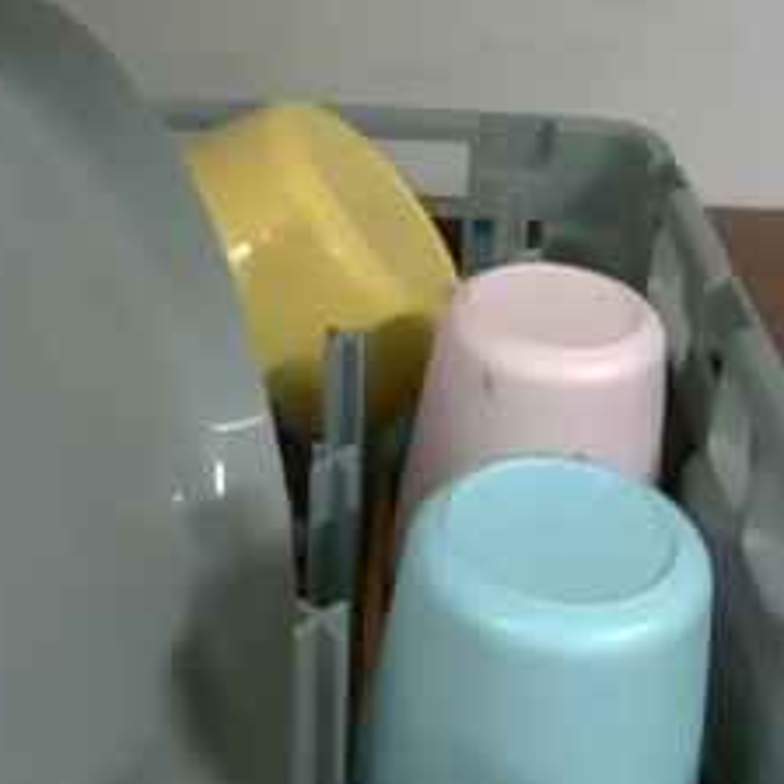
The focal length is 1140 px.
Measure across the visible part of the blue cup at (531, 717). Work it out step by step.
Physical size: about 6.4 cm
Endpoints: (372, 702), (702, 735)
Apparent size = sqrt((702 - 372)^2 + (735 - 702)^2) = 332 px
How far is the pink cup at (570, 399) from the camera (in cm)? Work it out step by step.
Physical size: about 6.0 cm
Endpoints: (421, 399), (663, 399)
Apparent size = 663 - 421 = 242 px
Distance = focal length * physical size / apparent size = 1140 * 6.0 / 242 = 28.3 cm
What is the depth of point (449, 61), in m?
0.592
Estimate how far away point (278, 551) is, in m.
0.306
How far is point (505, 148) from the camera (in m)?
0.448
